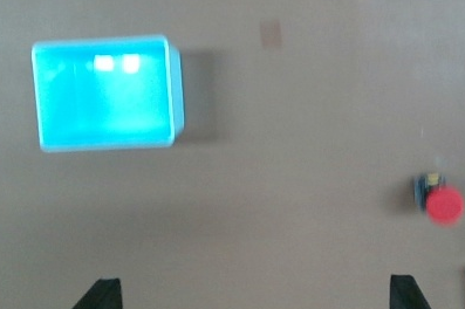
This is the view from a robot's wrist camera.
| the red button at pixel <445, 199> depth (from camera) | 46.6 cm |
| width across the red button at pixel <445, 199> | 3.7 cm |
